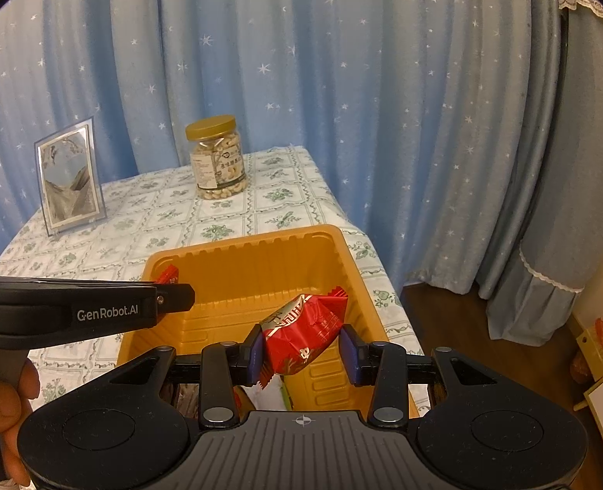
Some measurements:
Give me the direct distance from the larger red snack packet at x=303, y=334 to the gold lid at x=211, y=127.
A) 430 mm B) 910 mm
A) 430 mm
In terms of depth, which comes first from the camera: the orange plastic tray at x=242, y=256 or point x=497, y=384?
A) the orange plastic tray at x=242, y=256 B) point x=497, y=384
B) point x=497, y=384
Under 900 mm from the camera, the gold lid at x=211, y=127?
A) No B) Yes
B) Yes
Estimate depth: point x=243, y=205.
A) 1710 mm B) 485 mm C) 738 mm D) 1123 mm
B) 485 mm
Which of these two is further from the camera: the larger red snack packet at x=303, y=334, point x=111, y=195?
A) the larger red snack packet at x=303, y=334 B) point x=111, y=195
B) point x=111, y=195
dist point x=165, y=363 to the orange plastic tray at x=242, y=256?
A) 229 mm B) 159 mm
A) 229 mm
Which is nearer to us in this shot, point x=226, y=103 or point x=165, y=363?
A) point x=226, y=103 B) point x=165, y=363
B) point x=165, y=363
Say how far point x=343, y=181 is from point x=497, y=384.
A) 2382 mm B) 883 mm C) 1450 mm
B) 883 mm
